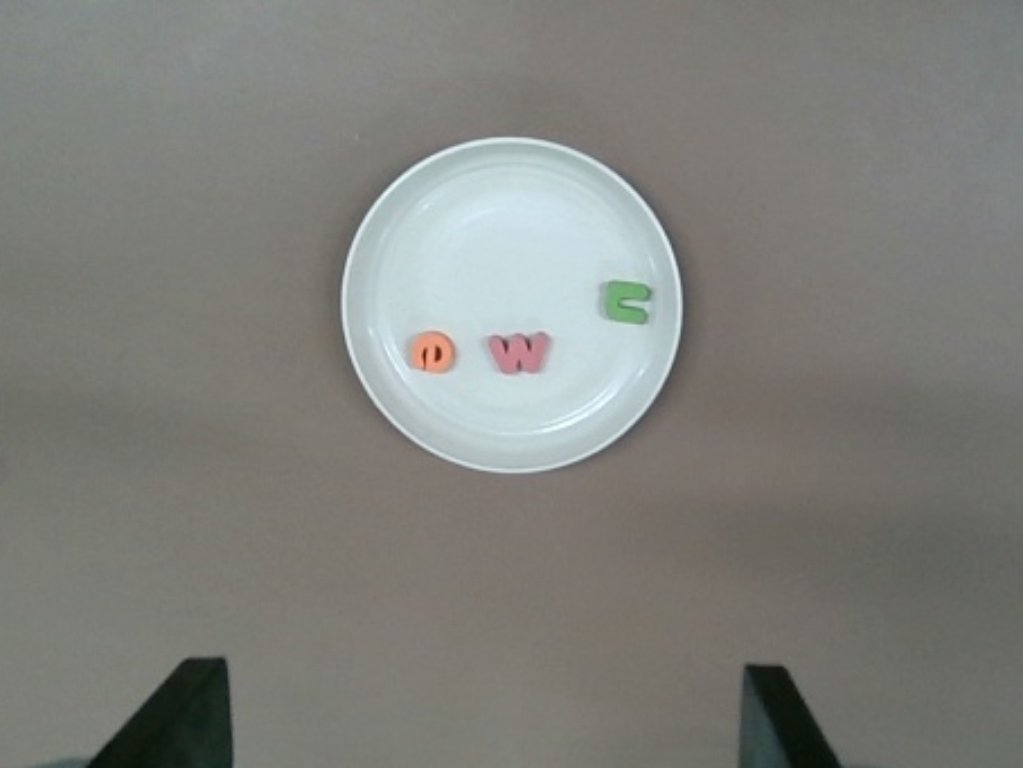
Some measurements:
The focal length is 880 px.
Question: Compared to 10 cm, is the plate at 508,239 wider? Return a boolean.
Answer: True

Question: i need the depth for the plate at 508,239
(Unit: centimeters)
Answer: 51.7

